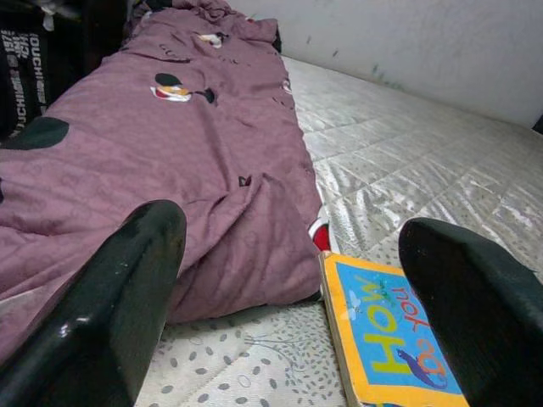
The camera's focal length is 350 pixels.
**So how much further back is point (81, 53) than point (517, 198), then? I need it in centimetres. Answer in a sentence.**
The range offset of point (81, 53) beyond point (517, 198) is 22.5 cm.

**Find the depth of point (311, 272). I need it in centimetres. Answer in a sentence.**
The range from the camera to point (311, 272) is 34.6 cm.

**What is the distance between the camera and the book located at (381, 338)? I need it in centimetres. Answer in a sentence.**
The z-distance from the camera to the book located at (381, 338) is 32.4 cm.

